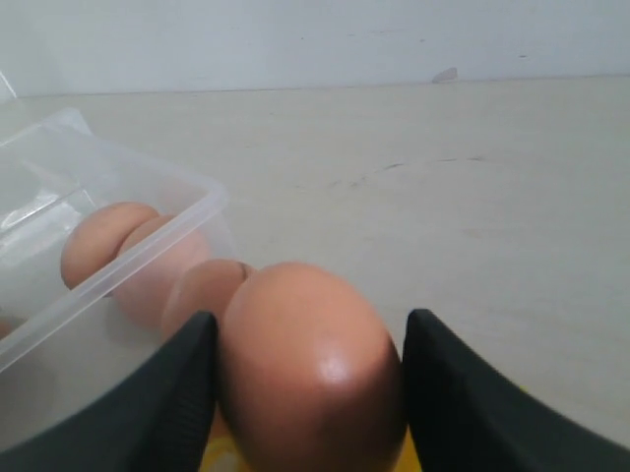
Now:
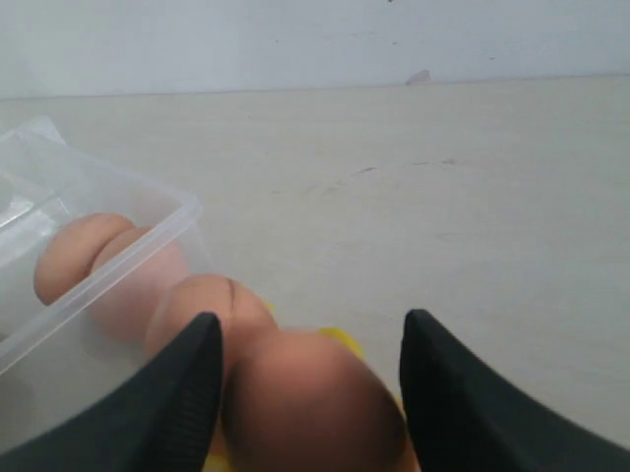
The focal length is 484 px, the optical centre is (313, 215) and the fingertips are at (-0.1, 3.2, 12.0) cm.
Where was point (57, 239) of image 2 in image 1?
[83, 226]
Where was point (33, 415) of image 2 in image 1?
[55, 397]
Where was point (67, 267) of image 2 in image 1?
[93, 253]
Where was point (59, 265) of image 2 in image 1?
[85, 250]
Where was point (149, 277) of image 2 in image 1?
[174, 264]
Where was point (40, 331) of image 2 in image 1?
[61, 316]
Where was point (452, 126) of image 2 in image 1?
[478, 123]
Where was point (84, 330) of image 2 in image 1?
[108, 313]
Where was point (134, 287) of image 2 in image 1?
[159, 273]
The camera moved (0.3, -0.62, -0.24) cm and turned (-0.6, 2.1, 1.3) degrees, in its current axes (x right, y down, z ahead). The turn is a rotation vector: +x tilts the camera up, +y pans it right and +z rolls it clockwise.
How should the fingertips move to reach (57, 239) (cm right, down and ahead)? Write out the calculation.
In image 1: (83, 226)
Lens distortion: small
Without the rotation = (83, 226) rotated by (0.6, -2.1, -1.3) degrees = (61, 227)
Shift in y = 227 − 239 = -12 px
Pixels from centre = 227 − 215 = 12 px
Depth = (focal length × move down − pixels from centre × move ahead) / shift = (484 × (-0.62) − 12 × (-0.24)) / (-12) = (-300.08 − (-2.88)) / (-12) = -297.2 / (-12) = 24.8 cm
Right of the camera = (x − centre x) × depth / focal length = (57 − 313) × 24.8 / 484 = -13.1 cm
Down from the camera = (y − centre y) × depth / focal length = (239 − 215) × 24.8 / 484 = 1.2 cm
From the fingertips = (right, down, depth) − fingertips = (-13.1, 1.2, 24.8) − (-0.1, 3.2, 12.0) = (-13.0, -2.0, 12.8) cm
Between the fingers? no
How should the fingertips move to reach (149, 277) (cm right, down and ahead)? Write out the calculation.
In image 1: (174, 264)
Lens distortion: small
Without the rotation = (174, 264) rotated by (0.6, -2.1, -1.3) degrees = (156, 263)
Shift in y = 263 − 277 = -14 px
Pixels from centre = 263 − 215 = 48 px
Depth = (focal length × move down − pixels from centre × move ahead) / shift = (484 × (-0.62) − 48 × (-0.24)) / (-14) = (-300.08 − (-11.52)) / (-14) = -288.56 / (-14) = 20.6 cm
Right of the camera = (x − centre x) × depth / focal length = (149 − 313) × 20.6 / 484 = -7.0 cm
Down from the camera = (y − centre y) × depth / focal length = (277 − 215) × 20.6 / 484 = 2.6 cm
From the fingertips = (right, down, depth) − fingertips = (-7.0, 2.6, 20.6) − (-0.1, 3.2, 12.0) = (-6.9, -0.6, 8.6) cm
Between the fingers? no
